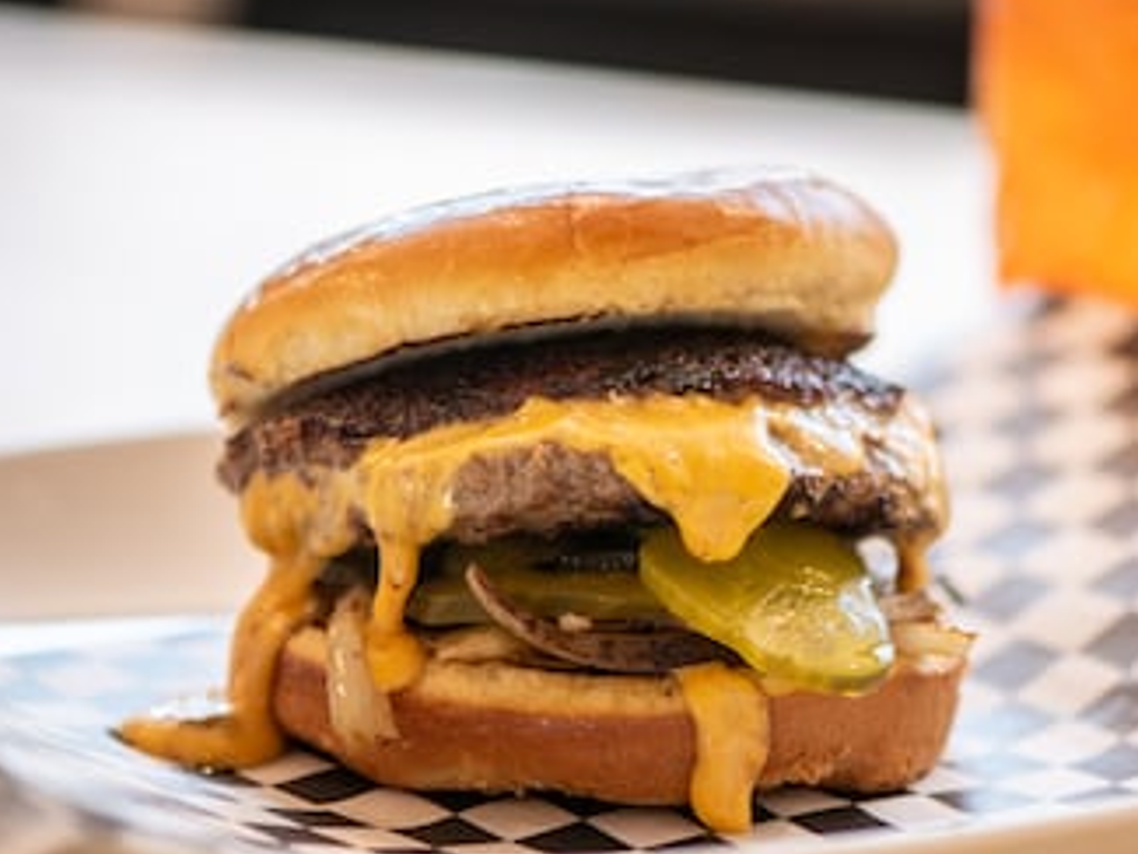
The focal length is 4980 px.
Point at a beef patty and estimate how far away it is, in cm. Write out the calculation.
Pixel: (583, 474)
Edges: (239, 432), (912, 425)
Apparent size = √((912 − 239)² + (432 − 425)²) = 673 px
Actual size ≈ 10.4 cm
Depth = focal length × actual size ÷ apparent size = 4980 × 10.4 ÷ 673 = 77.0 cm
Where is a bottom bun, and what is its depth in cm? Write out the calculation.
Pixel: (614, 733)
Edges: (278, 719), (943, 733)
Apparent size = √((943 − 278)² + (733 − 719)²) = 665 px
Actual size ≈ 10.2 cm
Depth = focal length × actual size ÷ apparent size = 4980 × 10.2 ÷ 665 = 76.4 cm
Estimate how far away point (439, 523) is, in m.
0.758
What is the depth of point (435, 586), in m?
0.777
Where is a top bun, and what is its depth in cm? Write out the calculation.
Pixel: (561, 271)
Edges: (225, 327), (891, 236)
Apparent size = √((891 − 225)² + (327 − 236)²) = 672 px
Actual size ≈ 10.3 cm
Depth = focal length × actual size ÷ apparent size = 4980 × 10.3 ÷ 672 = 76.3 cm
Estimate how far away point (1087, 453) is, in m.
0.917
